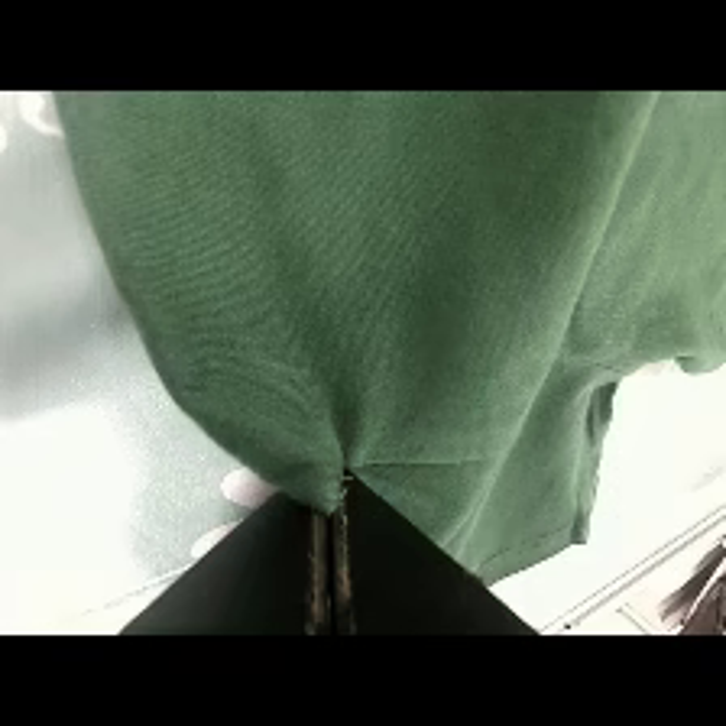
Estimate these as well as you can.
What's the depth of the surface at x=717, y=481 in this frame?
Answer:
0.507m
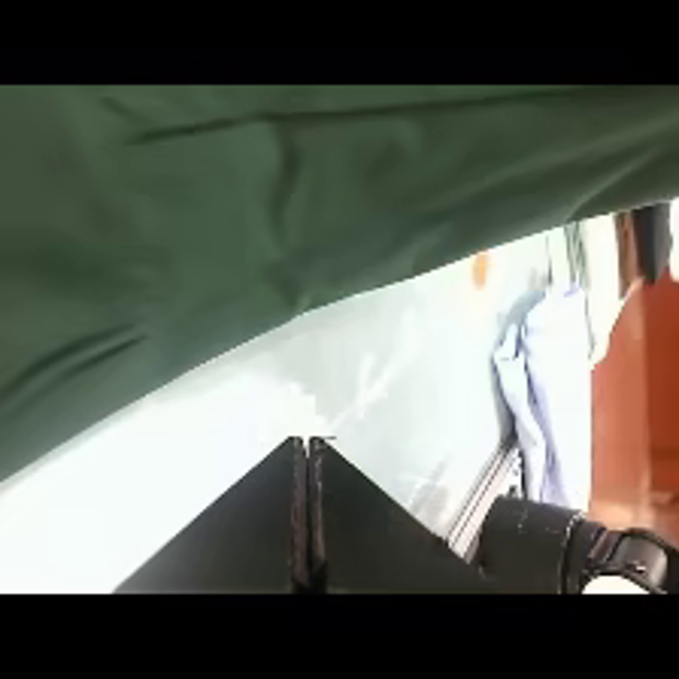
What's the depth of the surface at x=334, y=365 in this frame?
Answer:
0.433m
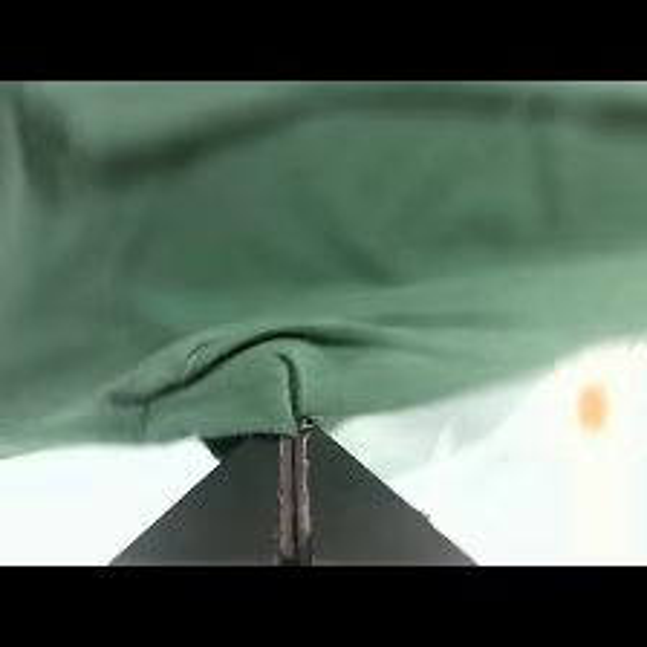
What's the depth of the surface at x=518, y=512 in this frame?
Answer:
0.441m
